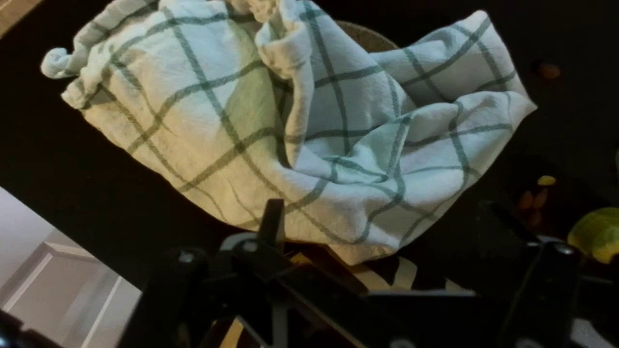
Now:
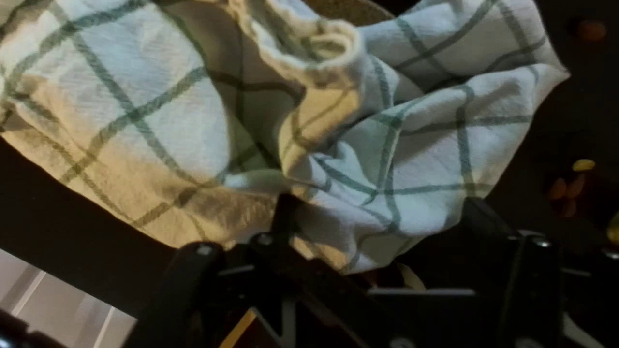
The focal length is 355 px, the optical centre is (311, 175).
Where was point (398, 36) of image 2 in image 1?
[404, 60]
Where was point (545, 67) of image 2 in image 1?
[515, 93]
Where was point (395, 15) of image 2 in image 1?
[402, 47]
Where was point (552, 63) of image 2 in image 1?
[521, 93]
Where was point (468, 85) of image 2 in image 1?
[458, 100]
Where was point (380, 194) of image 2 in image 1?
[390, 178]
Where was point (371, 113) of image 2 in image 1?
[381, 117]
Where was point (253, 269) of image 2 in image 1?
on the gripper
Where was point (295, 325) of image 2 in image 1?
on the gripper
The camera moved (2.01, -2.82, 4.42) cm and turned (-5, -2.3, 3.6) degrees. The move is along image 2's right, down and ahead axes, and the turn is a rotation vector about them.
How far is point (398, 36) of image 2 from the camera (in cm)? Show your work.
Same point in image 1: (404, 60)
Lens distortion: small
Without the rotation = (404, 60) rotated by (5, 2.3, -3.6) degrees = (414, 17)
Parallax in y = 17 - 36 = -19 px
Pixels from centre = 17 - 175 = -158 px
Depth = (focal length × move down - pixels from centre × move ahead) / parallax = (355 × (-2.82) - (-158) × 4.42) / (-19) = (-1001.1 - (-698.36)) / (-19) = -302.74 / (-19) = 15.9 cm
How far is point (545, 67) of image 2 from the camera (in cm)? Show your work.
Same point in image 1: (515, 93)
Lens distortion: small
Without the rotation = (515, 93) rotated by (5, 2.3, -3.6) degrees = (533, 43)
Parallax in y = 43 - 67 = -24 px
Pixels from centre = 43 - 175 = -132 px
Depth = (focal length × move down - pixels from centre × move ahead) / parallax = (355 × (-2.82) - (-132) × 4.42) / (-24) = (-1001.1 - (-583.44)) / (-24) = -417.66 / (-24) = 17.4 cm
